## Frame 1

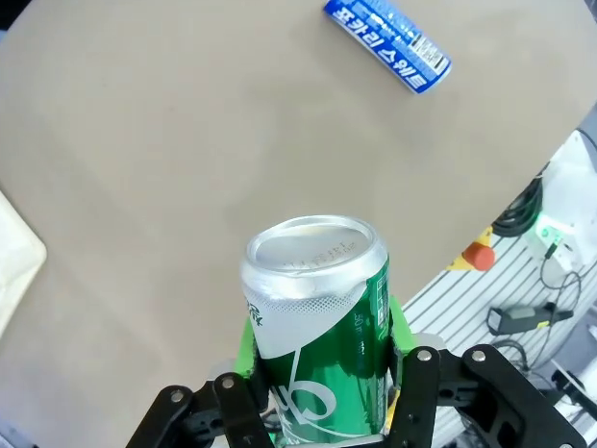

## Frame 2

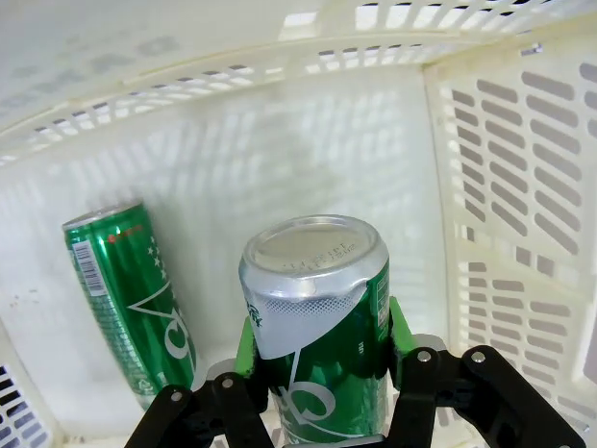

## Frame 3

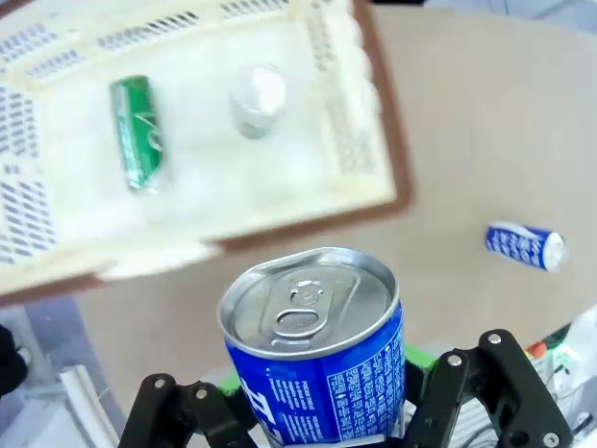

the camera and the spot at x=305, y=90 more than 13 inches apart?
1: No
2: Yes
2
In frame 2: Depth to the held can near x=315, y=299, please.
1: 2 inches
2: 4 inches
2
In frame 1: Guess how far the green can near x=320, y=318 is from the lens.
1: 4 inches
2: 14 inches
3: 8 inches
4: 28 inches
1
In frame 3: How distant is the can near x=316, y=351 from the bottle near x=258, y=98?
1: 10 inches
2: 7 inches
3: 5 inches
1
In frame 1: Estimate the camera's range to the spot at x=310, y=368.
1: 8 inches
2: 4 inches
2
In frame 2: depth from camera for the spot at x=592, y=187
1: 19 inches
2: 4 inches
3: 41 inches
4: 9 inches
2
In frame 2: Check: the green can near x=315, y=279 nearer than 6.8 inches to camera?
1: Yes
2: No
1
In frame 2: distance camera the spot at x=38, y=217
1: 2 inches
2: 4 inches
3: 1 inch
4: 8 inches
4
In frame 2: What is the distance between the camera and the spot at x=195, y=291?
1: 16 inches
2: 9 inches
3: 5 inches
2
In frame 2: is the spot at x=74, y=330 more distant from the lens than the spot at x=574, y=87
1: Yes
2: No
1
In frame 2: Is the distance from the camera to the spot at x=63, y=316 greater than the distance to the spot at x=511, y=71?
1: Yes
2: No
1
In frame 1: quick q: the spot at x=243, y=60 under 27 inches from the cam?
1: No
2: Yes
2
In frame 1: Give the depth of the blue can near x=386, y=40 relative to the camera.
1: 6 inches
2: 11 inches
2
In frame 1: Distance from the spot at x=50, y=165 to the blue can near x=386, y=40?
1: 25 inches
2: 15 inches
2
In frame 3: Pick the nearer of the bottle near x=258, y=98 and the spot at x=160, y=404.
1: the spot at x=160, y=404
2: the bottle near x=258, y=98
1
